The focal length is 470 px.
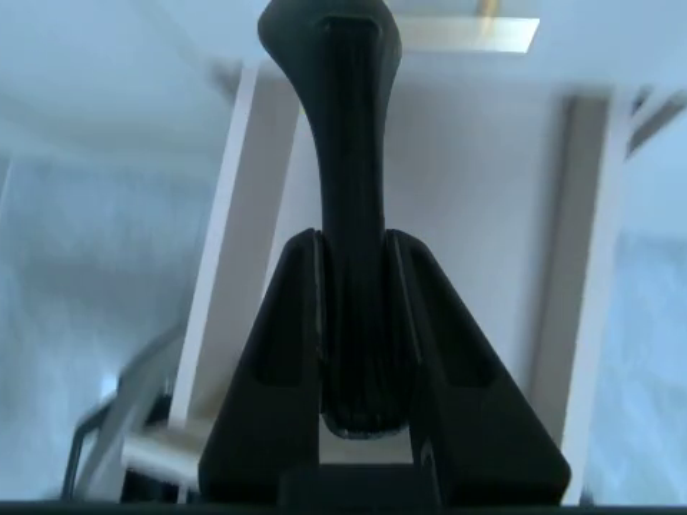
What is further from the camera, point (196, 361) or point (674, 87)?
point (196, 361)

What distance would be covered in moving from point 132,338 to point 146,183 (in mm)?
357

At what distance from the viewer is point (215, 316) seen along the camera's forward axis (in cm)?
46.6

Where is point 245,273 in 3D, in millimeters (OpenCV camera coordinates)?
(-111, 19, 519)

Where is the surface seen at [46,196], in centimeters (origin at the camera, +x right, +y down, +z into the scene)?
(-73.4, -15.0, 110.9)

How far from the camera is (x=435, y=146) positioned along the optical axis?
0.55 meters

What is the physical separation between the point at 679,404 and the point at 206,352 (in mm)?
779

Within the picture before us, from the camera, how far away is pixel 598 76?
319 millimetres

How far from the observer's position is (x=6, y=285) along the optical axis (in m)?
1.12

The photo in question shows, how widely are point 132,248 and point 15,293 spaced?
1.171ft

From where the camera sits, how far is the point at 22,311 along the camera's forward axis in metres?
1.11

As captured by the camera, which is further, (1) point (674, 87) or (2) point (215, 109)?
(2) point (215, 109)

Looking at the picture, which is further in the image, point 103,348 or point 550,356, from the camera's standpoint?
point 103,348

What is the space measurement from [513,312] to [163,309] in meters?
0.77

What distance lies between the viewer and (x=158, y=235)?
1042 mm

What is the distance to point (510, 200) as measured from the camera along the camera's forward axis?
54.1 cm

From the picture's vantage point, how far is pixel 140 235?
1.05m
